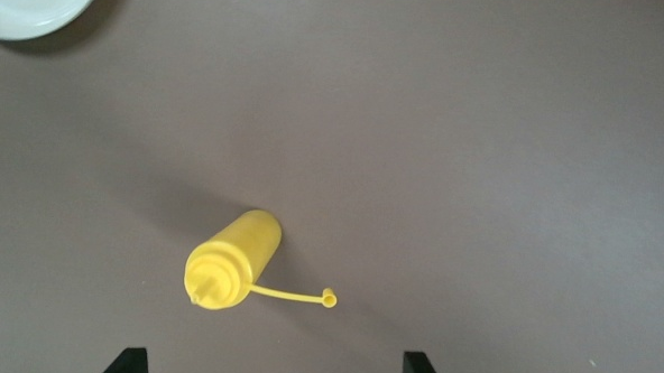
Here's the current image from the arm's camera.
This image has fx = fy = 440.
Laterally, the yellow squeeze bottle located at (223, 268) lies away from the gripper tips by 0.043m to the left.
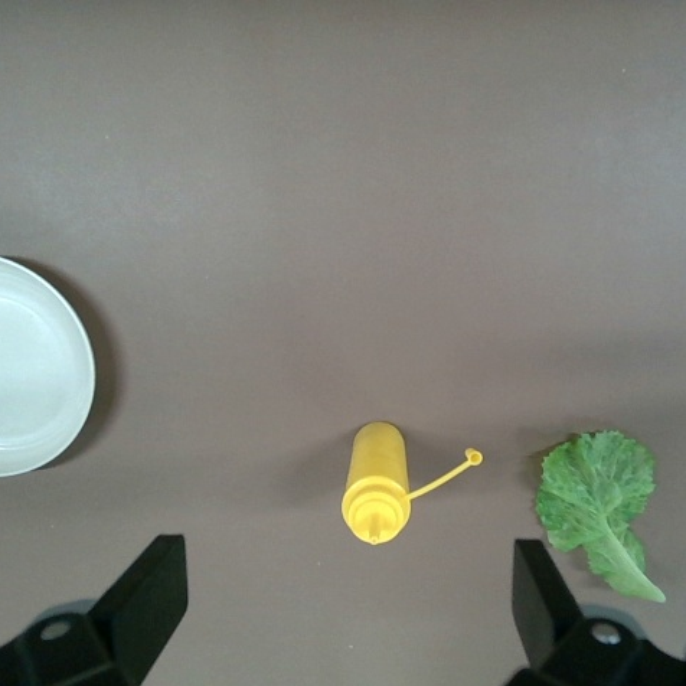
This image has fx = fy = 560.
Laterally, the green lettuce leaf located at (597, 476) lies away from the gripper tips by 0.203m to the right.
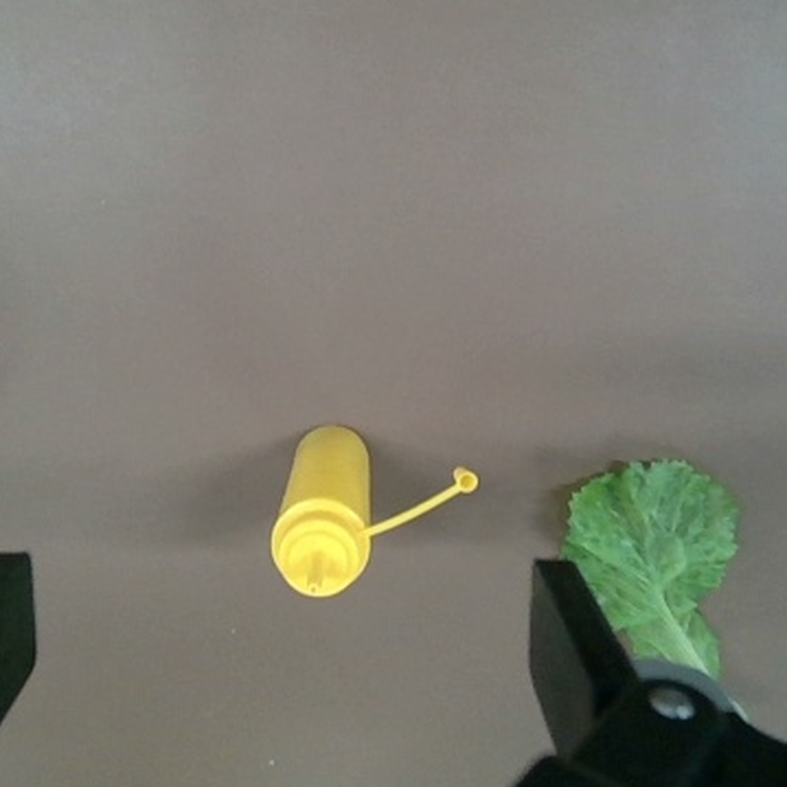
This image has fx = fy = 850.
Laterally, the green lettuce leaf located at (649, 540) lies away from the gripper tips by 0.203m to the right.
